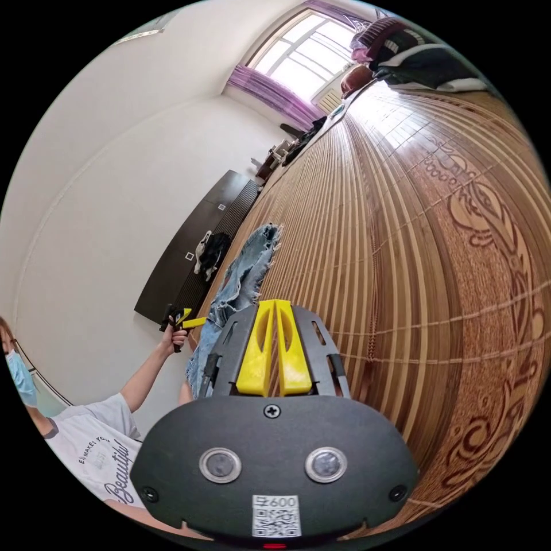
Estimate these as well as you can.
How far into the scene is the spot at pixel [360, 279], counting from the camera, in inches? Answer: 6 in
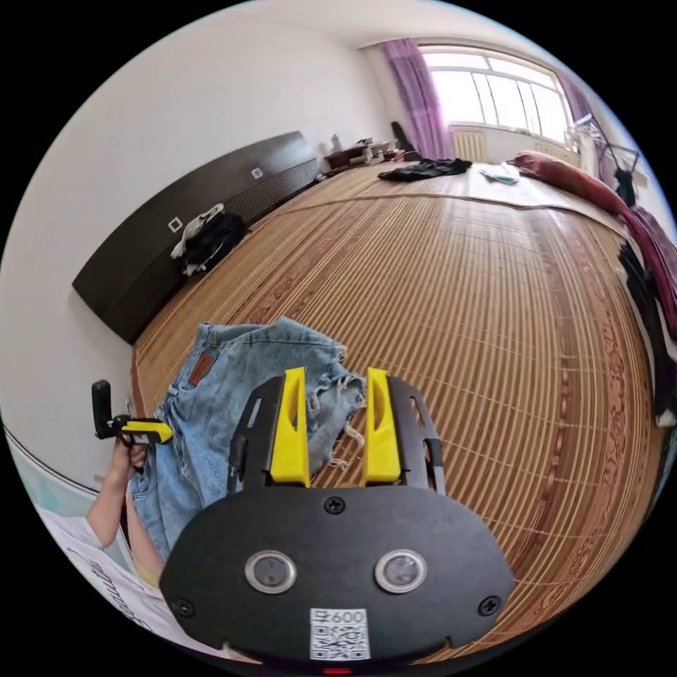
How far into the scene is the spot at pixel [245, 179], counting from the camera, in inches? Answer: 46 in
